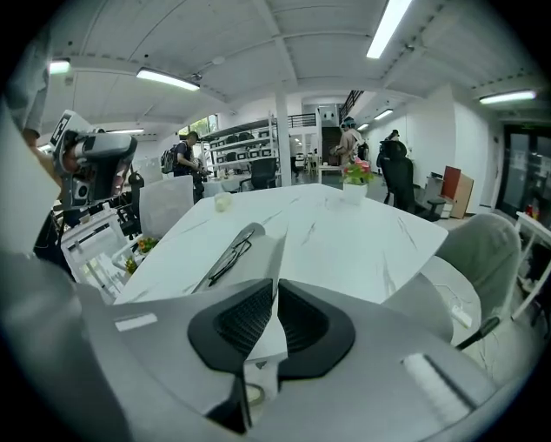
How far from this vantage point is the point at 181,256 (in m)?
0.23

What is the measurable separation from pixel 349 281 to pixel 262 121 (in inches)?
128.04

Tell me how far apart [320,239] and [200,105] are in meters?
4.71

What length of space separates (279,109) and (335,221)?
3499 millimetres

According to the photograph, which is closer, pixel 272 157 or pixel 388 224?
pixel 388 224

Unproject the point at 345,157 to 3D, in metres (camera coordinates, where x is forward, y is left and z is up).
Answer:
(1.947, -1.199, 1.069)

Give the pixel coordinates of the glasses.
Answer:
(233,260)

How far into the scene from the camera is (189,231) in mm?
327

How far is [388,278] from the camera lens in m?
0.15

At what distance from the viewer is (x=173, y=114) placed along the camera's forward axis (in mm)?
2685

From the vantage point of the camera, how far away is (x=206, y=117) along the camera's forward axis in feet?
10.45

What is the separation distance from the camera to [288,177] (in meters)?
3.18

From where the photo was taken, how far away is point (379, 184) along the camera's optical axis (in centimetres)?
340.1

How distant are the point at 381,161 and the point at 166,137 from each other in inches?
267.48

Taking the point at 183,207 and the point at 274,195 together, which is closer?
the point at 274,195

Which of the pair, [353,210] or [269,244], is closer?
[269,244]

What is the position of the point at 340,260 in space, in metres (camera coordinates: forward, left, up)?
(0.199, -0.106, -0.066)

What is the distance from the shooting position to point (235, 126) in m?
2.59
